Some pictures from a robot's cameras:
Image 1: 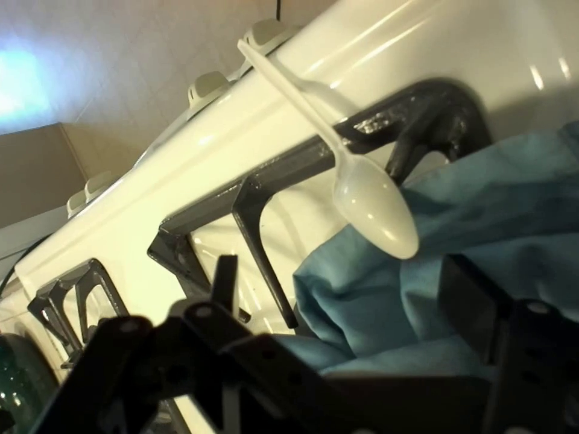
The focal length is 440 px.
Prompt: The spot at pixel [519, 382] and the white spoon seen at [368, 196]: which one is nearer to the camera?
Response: The spot at pixel [519, 382]

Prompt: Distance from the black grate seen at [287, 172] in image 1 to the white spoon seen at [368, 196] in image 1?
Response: About 8.4 cm

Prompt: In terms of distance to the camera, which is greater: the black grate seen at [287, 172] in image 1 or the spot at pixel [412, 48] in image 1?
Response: The black grate seen at [287, 172] in image 1

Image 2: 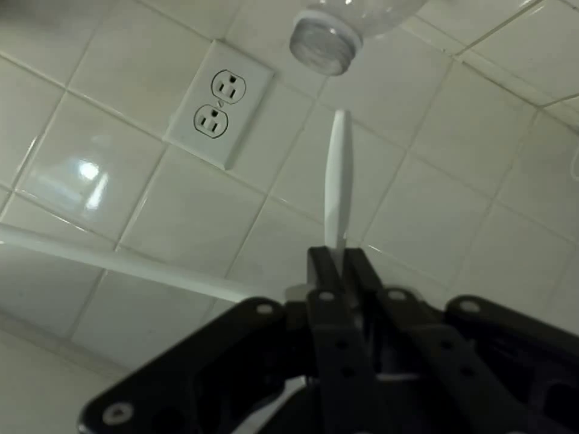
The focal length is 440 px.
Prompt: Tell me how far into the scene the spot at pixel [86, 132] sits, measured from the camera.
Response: About 42.0 cm

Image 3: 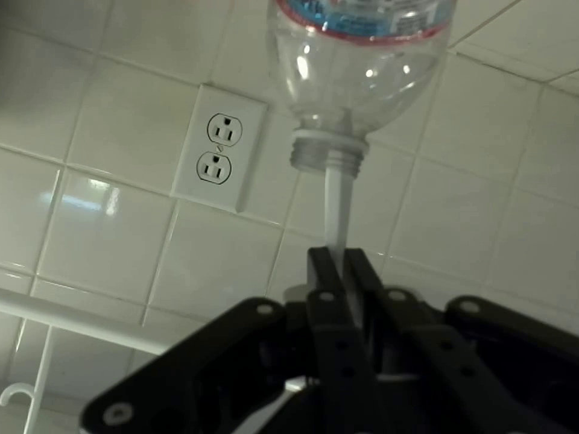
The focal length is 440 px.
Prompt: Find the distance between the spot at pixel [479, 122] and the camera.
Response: About 47.5 cm

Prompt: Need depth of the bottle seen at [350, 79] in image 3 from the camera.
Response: About 15.3 cm

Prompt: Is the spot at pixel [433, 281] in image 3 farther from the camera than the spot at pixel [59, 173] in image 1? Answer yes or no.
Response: No

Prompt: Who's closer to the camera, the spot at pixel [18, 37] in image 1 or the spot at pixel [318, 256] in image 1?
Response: The spot at pixel [318, 256] in image 1

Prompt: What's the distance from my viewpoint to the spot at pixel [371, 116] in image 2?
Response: About 46.8 cm

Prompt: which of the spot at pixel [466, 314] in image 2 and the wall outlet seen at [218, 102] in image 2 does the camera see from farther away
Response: The wall outlet seen at [218, 102] in image 2

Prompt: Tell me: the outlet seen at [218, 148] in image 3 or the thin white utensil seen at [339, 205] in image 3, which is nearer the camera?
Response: The thin white utensil

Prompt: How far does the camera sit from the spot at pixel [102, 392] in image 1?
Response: About 8.6 cm

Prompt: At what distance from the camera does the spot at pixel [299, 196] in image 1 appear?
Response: About 29.1 cm

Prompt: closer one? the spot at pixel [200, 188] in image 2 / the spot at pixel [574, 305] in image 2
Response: The spot at pixel [200, 188] in image 2

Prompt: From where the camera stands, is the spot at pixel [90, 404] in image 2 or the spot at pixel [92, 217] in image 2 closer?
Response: The spot at pixel [90, 404] in image 2

